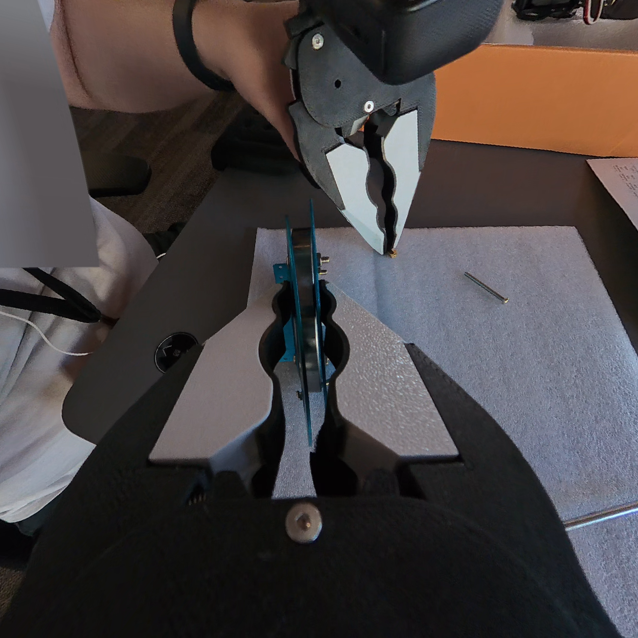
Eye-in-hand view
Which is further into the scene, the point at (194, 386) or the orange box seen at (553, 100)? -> The orange box seen at (553, 100)
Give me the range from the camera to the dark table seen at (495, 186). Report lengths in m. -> 0.299 m
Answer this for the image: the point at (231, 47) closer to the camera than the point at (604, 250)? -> Yes
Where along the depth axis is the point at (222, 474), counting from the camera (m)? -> 0.060 m
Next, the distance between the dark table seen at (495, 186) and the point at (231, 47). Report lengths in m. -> 0.258 m
